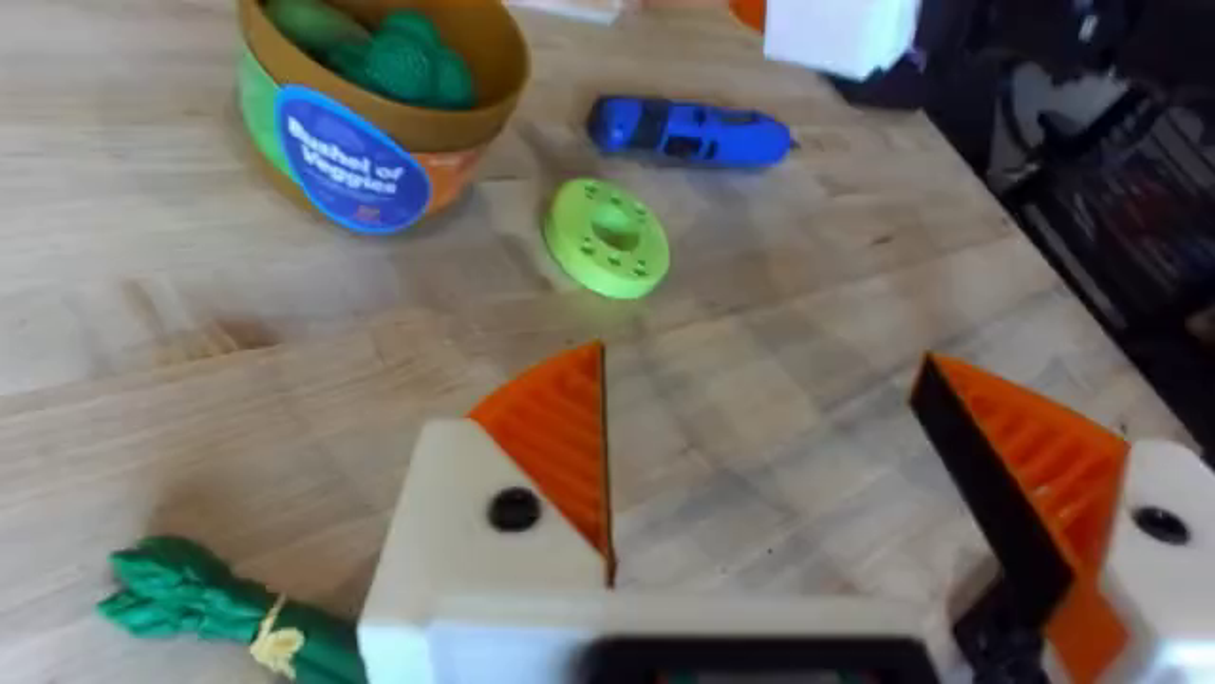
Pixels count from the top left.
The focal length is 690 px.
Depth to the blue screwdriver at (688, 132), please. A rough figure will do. ~0.53m
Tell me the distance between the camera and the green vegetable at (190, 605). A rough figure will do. ~0.23m
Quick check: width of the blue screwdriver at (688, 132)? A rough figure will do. ~0.05m
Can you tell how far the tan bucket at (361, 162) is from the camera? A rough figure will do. ~0.32m
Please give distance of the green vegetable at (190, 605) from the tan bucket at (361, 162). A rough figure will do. ~0.20m
